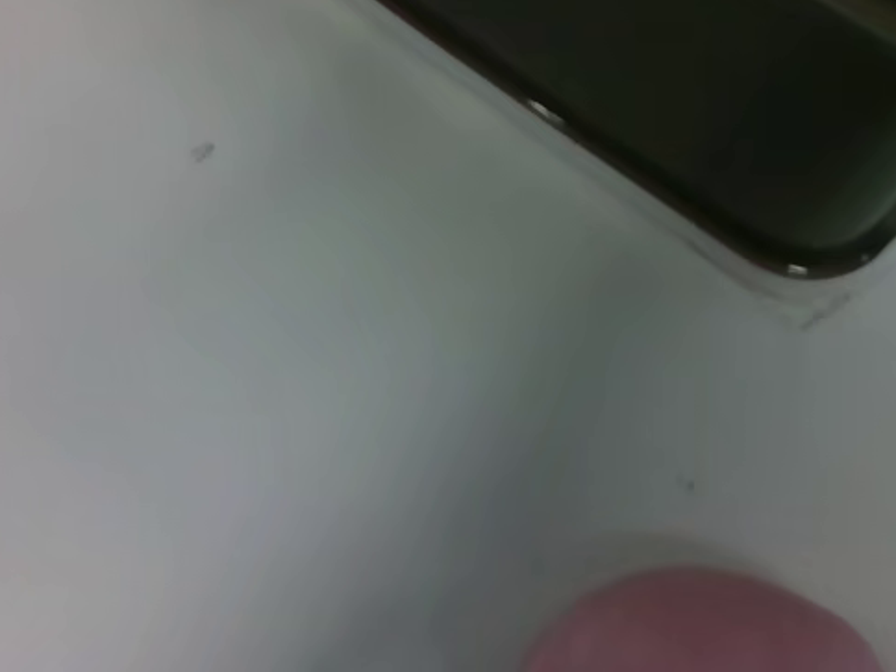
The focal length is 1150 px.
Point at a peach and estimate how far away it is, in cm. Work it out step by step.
Position in the image: (700, 632)
Edges: (556, 620), (843, 620)
Apparent span = 843 − 556 = 287 px
Actual span ≈ 5.2 cm
Distance from the camera = focal length × actual span / apparent span = 1150 × 5.2 / 287 = 20.8 cm
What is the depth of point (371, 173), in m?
0.260
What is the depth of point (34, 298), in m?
0.259
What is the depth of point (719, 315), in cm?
24.2
